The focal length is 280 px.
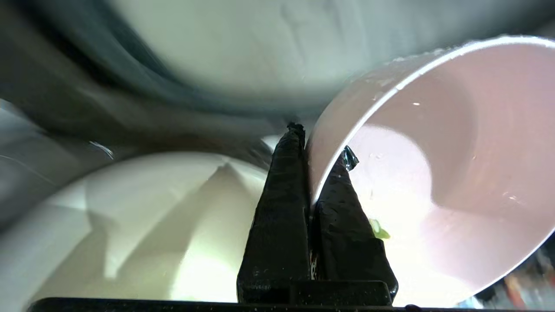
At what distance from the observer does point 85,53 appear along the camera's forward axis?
0.285 meters

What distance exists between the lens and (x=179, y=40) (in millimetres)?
329

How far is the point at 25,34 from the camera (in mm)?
245

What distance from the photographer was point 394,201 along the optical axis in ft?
0.602

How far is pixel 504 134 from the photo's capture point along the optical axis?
156 millimetres

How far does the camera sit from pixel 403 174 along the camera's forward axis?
17.5 cm

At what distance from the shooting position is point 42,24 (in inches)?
9.76

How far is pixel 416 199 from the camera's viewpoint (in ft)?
0.602

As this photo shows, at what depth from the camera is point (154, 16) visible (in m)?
0.294
